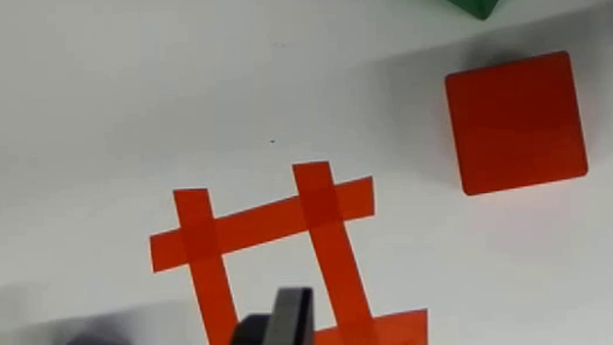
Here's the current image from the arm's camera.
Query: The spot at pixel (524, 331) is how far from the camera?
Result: 359 mm or so.
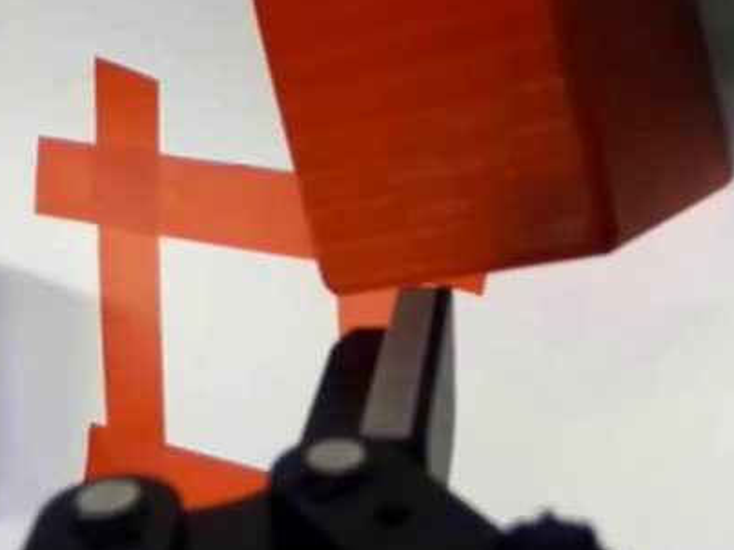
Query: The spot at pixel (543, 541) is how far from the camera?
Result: 96 mm or so.
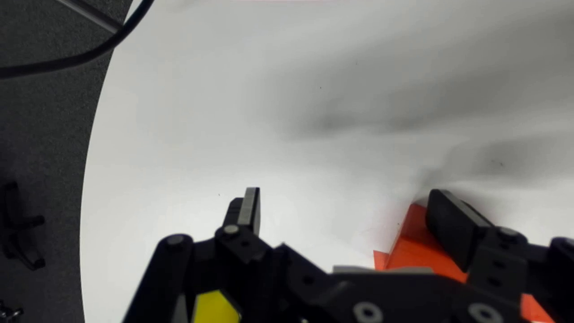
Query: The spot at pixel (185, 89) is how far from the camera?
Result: 259 mm or so.
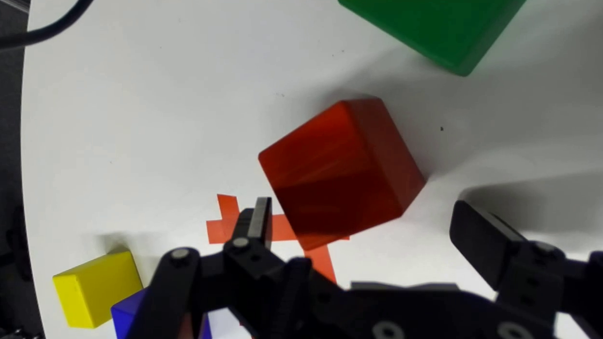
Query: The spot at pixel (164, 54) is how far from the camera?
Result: 240 mm or so.
